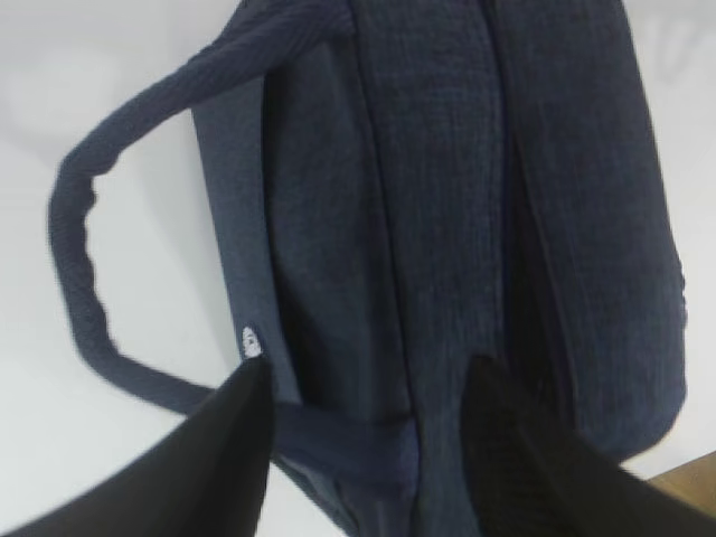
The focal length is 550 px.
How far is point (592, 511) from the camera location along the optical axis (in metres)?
0.065

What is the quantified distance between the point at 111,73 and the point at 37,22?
46 mm

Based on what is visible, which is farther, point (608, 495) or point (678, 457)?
point (678, 457)

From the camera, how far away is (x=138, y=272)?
12.76 inches

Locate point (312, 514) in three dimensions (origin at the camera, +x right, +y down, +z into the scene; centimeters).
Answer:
(-2.8, 16.5, 34.8)

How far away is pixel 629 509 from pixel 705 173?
18.87 inches

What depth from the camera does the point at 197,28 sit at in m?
0.340

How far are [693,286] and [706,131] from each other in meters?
0.130

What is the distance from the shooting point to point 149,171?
328mm

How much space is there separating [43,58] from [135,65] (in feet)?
0.160

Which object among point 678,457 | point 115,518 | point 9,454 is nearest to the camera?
point 115,518

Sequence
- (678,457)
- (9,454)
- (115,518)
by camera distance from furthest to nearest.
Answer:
1. (678,457)
2. (9,454)
3. (115,518)

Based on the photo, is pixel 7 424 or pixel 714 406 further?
pixel 714 406

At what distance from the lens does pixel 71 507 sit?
0.066 metres

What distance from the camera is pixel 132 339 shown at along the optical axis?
1.055ft

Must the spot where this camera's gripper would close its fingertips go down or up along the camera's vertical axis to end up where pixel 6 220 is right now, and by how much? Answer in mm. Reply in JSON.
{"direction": "up", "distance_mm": 48}

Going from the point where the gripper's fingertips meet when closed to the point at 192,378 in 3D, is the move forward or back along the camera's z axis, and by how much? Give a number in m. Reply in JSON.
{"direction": "forward", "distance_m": 0.211}

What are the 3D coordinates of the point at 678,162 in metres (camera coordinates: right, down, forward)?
(0.260, -0.071, 0.452)

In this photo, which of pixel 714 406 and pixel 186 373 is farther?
pixel 714 406

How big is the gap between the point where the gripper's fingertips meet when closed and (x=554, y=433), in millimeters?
45

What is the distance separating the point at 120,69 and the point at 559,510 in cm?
33.7

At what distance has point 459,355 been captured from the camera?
139 millimetres

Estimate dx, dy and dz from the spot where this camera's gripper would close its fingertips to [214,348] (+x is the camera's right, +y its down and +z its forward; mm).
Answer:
(-90, 28, 214)

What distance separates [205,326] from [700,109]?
0.431 metres

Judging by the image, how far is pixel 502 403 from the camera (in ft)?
0.309

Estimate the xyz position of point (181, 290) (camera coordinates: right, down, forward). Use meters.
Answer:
(-0.106, 0.024, 0.331)

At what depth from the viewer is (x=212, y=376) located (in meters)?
0.334
